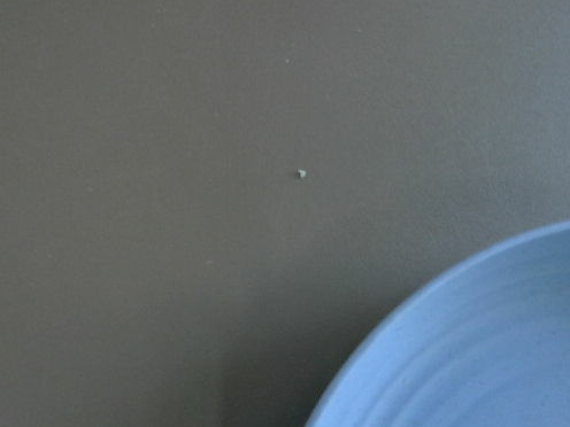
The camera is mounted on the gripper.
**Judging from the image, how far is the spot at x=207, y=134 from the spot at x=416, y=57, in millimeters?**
78 millimeters

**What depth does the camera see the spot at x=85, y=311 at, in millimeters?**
162 millimeters

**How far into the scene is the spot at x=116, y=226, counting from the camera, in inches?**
6.6 inches

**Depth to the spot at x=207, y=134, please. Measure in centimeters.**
17.6 centimeters

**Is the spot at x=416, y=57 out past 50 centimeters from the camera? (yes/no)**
no

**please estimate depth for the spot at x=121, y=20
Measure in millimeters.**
178 millimeters

